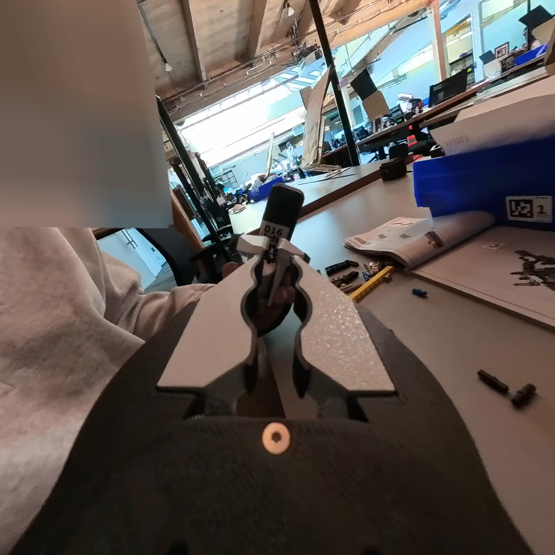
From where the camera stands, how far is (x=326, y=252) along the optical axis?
1.541 feet

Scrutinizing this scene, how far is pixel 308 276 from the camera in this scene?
0.363 feet

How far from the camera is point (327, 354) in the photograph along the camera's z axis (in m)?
0.073

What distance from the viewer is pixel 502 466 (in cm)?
12.0

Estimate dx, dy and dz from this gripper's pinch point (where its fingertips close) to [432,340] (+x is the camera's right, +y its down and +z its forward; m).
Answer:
(0.132, 0.069, 0.046)

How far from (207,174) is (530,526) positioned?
177.6cm

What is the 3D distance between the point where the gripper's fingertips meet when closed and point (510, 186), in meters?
0.290

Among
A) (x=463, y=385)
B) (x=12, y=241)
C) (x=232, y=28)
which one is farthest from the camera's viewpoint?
(x=232, y=28)

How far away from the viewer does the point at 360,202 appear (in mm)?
686

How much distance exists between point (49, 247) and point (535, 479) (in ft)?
1.216

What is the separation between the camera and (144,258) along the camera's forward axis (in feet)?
14.442

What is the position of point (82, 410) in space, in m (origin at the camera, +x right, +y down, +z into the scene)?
(-0.155, 0.106, 0.185)

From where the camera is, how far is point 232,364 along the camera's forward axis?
0.227 feet

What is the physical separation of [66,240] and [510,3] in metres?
7.507

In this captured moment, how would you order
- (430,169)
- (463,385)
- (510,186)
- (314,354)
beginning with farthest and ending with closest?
(430,169) → (510,186) → (463,385) → (314,354)

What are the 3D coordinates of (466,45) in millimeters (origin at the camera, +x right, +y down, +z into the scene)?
(3938, -4821, 4839)

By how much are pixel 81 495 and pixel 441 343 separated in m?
0.230

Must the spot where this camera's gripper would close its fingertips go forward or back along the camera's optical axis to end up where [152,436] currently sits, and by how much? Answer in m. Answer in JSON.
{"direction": "back", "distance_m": 0.099}

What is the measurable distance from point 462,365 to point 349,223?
0.437 metres

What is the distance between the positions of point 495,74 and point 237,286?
695.6 cm

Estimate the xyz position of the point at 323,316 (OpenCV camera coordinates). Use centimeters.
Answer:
(1.8, 1.5, 8.8)

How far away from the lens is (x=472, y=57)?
4.840 metres

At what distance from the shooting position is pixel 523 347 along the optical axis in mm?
165

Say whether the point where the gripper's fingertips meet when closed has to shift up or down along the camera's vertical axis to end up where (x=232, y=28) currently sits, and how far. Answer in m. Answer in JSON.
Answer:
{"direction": "up", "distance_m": 4.464}

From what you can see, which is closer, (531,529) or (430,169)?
(531,529)

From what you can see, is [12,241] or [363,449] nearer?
[363,449]

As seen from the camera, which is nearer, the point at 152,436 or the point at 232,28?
the point at 152,436
